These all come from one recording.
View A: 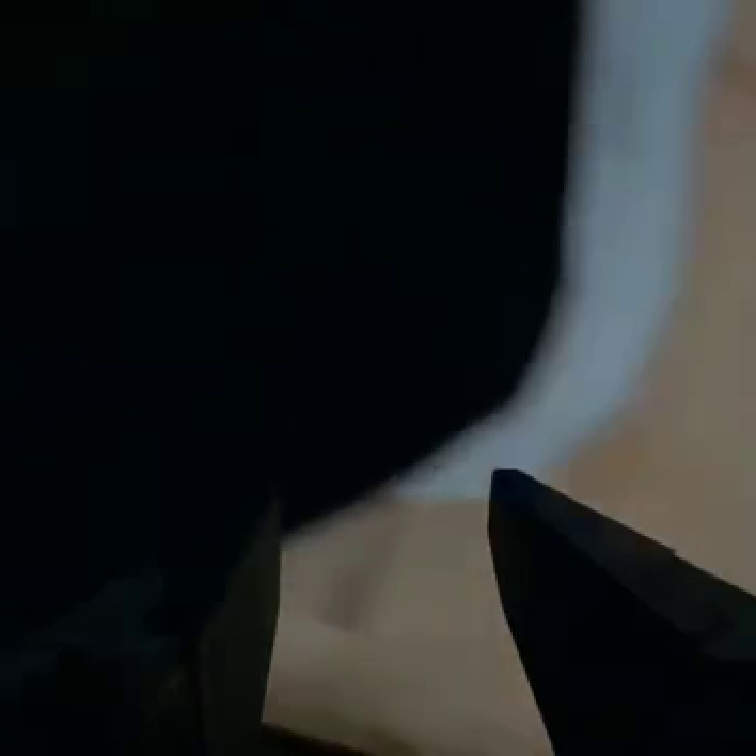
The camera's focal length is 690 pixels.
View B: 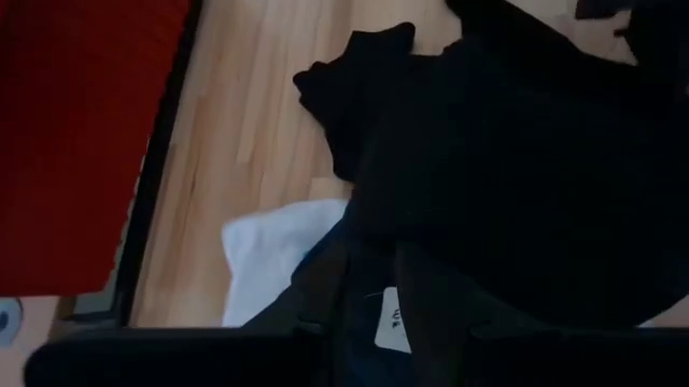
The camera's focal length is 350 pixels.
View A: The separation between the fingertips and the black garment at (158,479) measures 5 inches.
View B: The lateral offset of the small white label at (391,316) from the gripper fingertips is 1 inch right.
